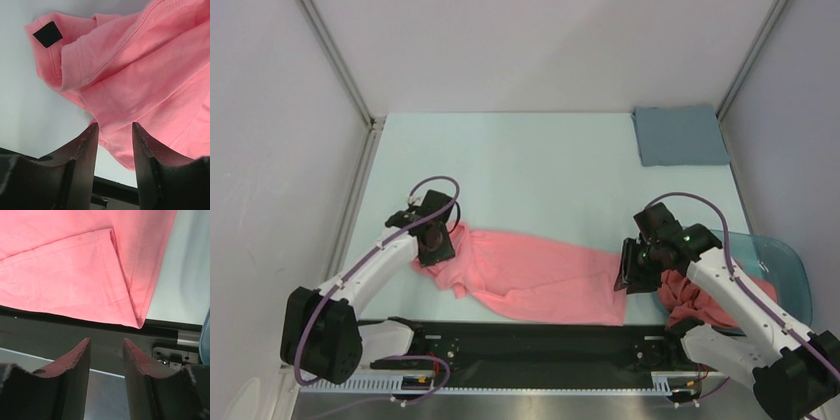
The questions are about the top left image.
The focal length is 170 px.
<question>Quick check: width of the small black tag @ x=47, y=33? I need it in inches. Just the number.</question>
<answer>0.7</answer>
<question>Could you work out the distance between the small black tag @ x=47, y=33 and the shirt @ x=163, y=74? I need it in inches. Just the number.</question>
<answer>4.0</answer>
